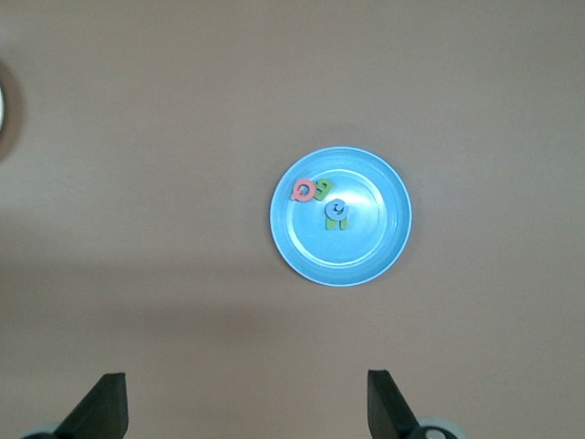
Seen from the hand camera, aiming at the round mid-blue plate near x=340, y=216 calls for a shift up.
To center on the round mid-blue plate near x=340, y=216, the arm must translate right.
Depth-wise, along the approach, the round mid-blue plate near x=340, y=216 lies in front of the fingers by 42.9 centimetres.
